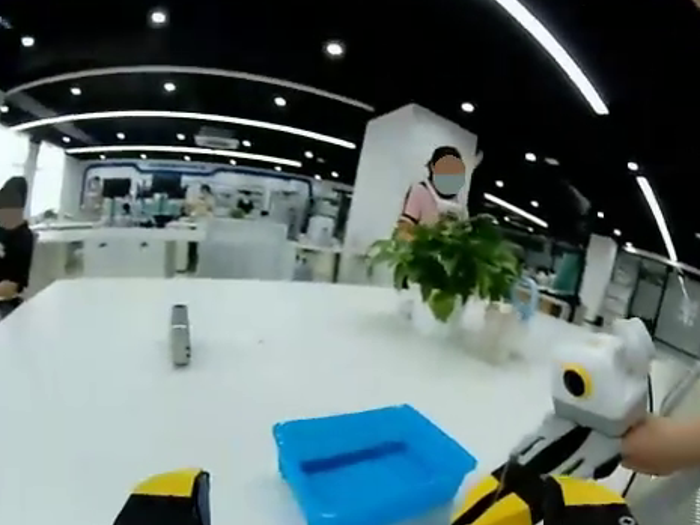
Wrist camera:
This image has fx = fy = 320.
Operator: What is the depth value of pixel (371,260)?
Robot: About 84.3 centimetres from the camera.
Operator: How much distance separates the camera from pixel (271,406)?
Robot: Close to 38.0 centimetres.
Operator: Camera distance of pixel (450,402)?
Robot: Approximately 45.6 centimetres.
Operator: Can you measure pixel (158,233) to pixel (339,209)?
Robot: About 332.6 centimetres, straight-line.
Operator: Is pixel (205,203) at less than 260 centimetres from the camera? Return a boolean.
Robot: False
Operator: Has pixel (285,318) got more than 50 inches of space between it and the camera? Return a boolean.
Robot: False
